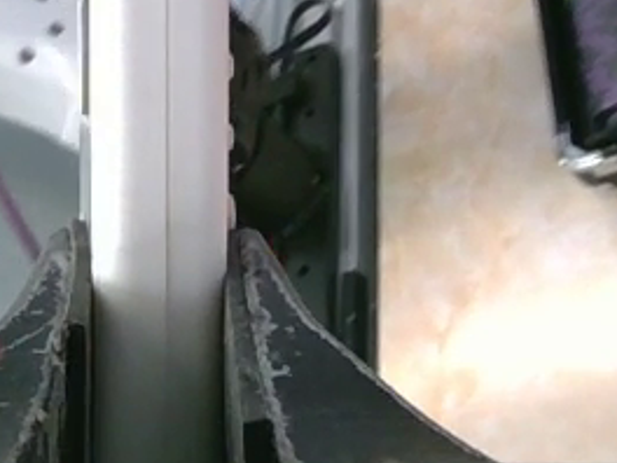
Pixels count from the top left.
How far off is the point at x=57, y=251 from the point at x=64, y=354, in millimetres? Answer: I'd say 36 mm.
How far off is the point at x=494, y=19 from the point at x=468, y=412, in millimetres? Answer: I'd say 215 mm.
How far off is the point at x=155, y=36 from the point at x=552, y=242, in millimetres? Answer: I'd say 392 mm.
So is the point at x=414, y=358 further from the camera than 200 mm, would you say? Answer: yes
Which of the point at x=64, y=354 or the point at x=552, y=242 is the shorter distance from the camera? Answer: The point at x=64, y=354, it seems.
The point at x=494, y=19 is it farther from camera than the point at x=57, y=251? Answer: yes
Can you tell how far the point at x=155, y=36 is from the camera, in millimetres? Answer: It's roughly 115 mm from the lens.
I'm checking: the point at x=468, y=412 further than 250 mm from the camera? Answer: yes
